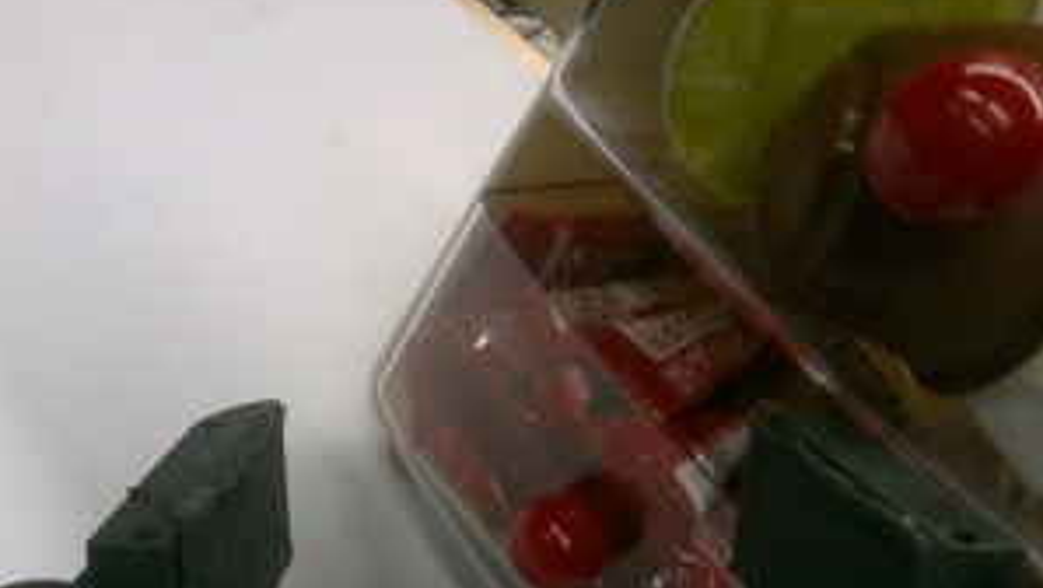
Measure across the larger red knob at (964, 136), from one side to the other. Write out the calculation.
Real size ≈ 1.7 cm
Edge pixels: (907, 79), (1023, 195)
Apparent size = sqrt((1023 - 907)^2 + (195 - 79)^2) = 164 px
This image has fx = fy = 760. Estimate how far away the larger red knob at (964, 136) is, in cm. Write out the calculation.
Depth = focal length * real size / apparent size = 760 * 1.7 / 164 = 7.9 cm
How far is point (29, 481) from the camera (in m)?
0.154
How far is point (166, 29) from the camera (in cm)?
29.3
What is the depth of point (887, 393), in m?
0.111
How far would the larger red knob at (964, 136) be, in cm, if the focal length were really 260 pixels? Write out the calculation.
Depth = focal length * real size / apparent size = 260 * 1.7 / 164 = 2.7 cm
